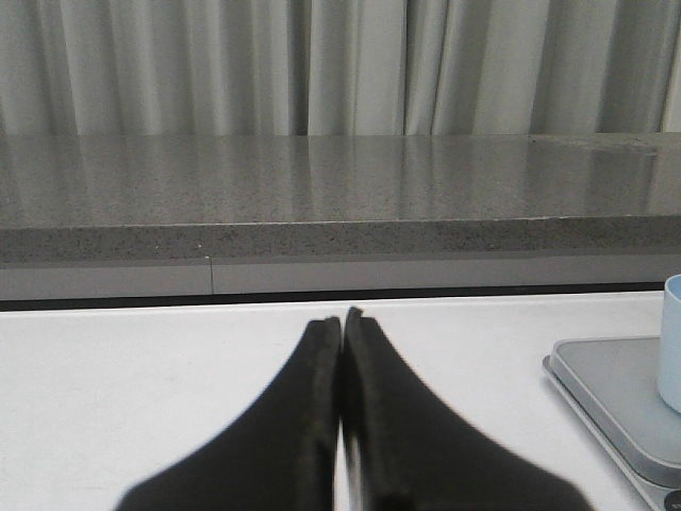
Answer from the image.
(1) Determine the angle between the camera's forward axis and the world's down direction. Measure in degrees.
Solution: 68
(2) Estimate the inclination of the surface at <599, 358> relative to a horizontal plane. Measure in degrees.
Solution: 1
